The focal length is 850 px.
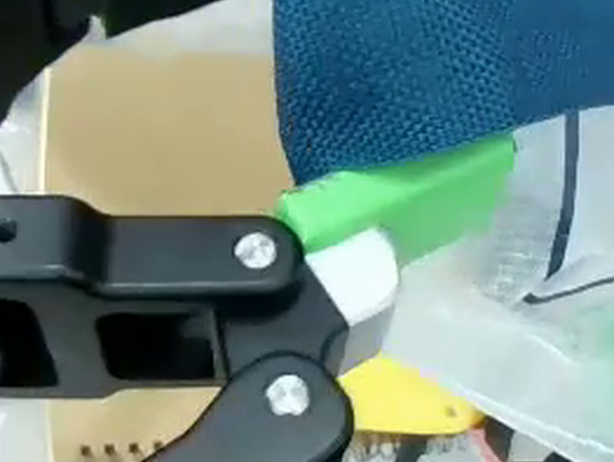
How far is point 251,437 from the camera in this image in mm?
93

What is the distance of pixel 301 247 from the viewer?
11.0 cm

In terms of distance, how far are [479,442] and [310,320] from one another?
5.98 inches

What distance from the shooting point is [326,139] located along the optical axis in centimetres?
11.7

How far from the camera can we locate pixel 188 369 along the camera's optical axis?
0.377 feet

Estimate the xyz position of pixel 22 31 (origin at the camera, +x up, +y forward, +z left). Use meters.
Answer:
(0.032, 0.135, 0.048)

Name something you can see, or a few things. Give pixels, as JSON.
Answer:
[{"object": "navy mesh strap", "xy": [502, 52]}]

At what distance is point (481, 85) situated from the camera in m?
0.118

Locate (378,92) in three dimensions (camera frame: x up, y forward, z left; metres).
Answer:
(0.019, 0.115, -0.010)

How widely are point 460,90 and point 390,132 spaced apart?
0.012 metres

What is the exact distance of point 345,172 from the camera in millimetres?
118

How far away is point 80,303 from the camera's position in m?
0.103

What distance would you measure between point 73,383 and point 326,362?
1.45 inches

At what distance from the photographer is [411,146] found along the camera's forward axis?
0.116 meters

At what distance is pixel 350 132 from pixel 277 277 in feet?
0.079
